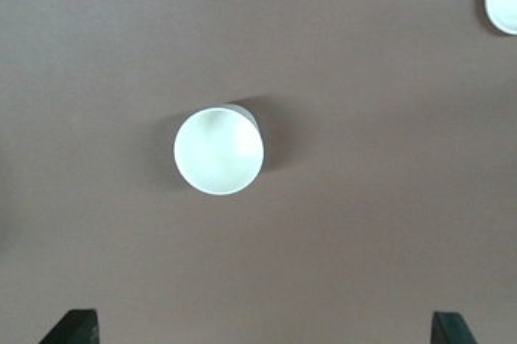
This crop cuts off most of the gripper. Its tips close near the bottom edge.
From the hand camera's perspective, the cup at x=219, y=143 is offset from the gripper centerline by two centimetres up.
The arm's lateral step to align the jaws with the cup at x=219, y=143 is six centimetres left.
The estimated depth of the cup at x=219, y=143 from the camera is forty-eight centimetres.
